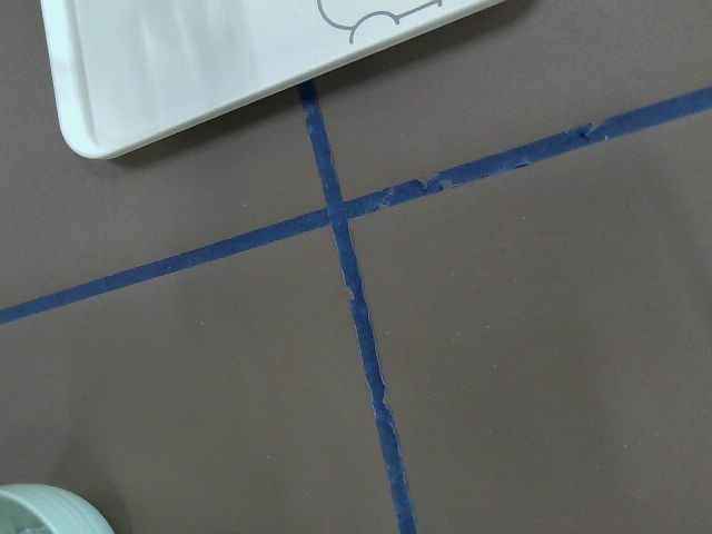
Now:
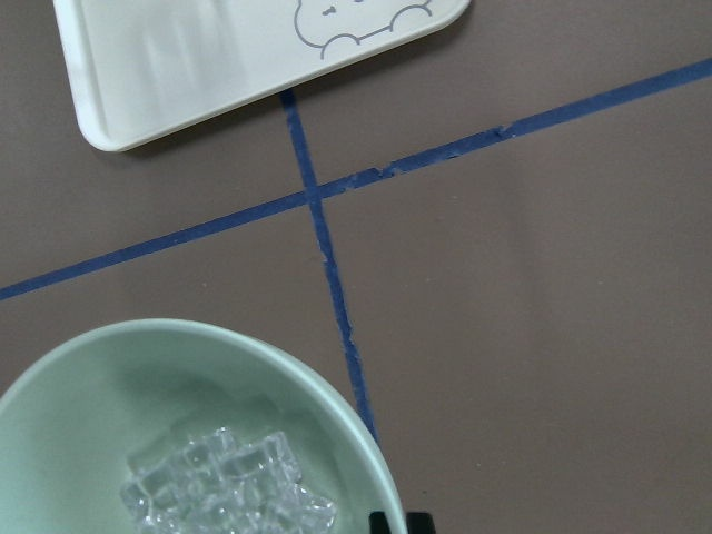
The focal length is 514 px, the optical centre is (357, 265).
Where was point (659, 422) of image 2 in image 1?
out of view
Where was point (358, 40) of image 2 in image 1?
[397, 18]
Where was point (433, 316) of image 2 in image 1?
[493, 375]
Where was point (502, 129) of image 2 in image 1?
[590, 129]
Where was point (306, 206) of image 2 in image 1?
[329, 227]
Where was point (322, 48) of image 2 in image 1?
[351, 30]
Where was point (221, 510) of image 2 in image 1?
out of view
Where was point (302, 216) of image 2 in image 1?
[323, 240]
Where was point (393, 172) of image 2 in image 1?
[441, 186]
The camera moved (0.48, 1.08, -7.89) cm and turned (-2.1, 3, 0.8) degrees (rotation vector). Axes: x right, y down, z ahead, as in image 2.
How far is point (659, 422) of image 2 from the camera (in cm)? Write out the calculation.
In image 1: out of view, so can't triangulate
Depth ~ 30.5 cm
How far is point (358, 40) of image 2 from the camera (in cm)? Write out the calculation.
In image 1: (397, 18)
Lens distortion: small
Without the rotation = (397, 18) rotated by (2.1, -3, -0.8) degrees = (367, -5)
Disparity in y = -5 - 40 = -45 px
Pixels from centre = -5 - 265 = -270 px
Depth = (focal length * move down - pixels from centre * move ahead) / disparity = (514 * 1.08 - (-270) * (-7.89)) / (-45) = (555.12 - 2130.3) / (-45) = -1575.18 / (-45) = 35.0 cm
